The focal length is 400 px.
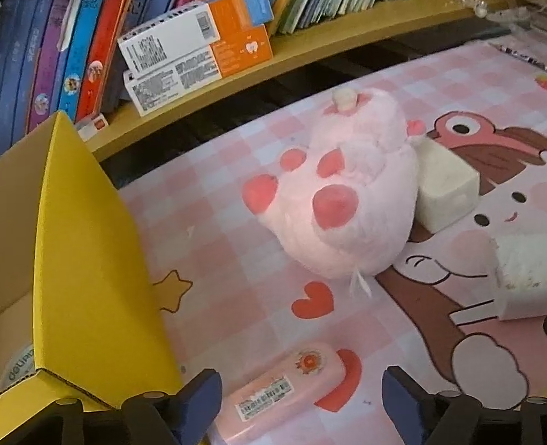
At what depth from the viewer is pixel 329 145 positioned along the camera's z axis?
19.8 cm

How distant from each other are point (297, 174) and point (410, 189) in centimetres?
6.1

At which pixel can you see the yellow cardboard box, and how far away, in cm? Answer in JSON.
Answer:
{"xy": [90, 258], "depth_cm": 17.3}

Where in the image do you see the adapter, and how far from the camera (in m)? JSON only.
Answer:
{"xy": [541, 279], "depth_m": 0.161}

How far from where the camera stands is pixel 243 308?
232mm

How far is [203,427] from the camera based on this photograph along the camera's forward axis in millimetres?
109

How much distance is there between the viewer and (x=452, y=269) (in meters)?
0.210

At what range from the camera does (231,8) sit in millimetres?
338

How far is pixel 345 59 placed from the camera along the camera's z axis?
0.586 metres

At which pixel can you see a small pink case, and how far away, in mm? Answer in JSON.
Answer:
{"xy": [274, 394], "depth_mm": 171}

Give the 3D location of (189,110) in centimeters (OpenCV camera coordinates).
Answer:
(-8.2, -11.0, 37.4)

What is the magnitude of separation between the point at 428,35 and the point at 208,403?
1.917 feet

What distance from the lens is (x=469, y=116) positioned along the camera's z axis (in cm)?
30.4

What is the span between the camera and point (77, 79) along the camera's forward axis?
1.209 feet

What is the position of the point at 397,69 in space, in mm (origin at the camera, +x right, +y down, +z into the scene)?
(126, -165, 387)

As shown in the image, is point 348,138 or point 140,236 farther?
point 140,236

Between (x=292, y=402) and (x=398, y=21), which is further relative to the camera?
(x=398, y=21)

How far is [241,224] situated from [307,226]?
10.4 cm

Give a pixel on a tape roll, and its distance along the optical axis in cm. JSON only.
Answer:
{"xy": [17, 365], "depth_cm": 20.0}

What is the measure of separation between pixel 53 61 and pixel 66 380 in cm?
36.8

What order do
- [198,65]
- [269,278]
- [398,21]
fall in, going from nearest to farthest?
1. [269,278]
2. [198,65]
3. [398,21]
